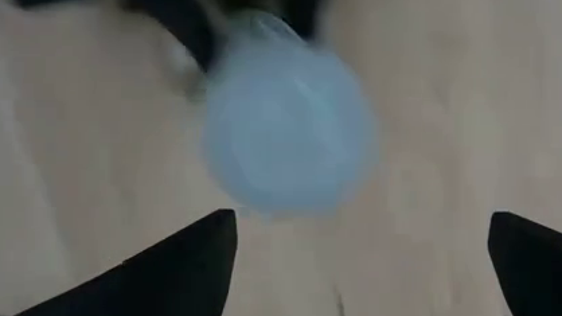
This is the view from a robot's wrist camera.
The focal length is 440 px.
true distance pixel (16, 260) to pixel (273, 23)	22.0 centimetres.
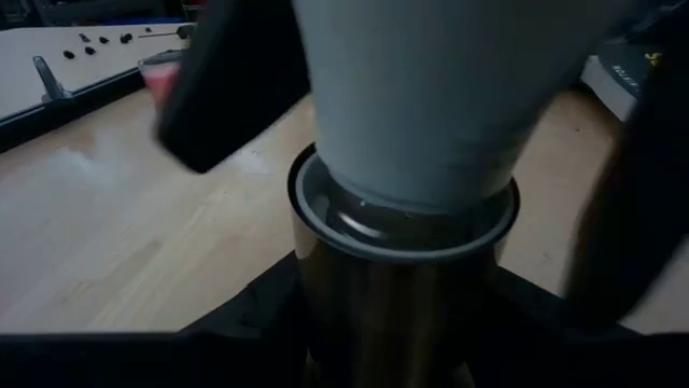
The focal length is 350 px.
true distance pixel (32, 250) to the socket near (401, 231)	20.7 centimetres.
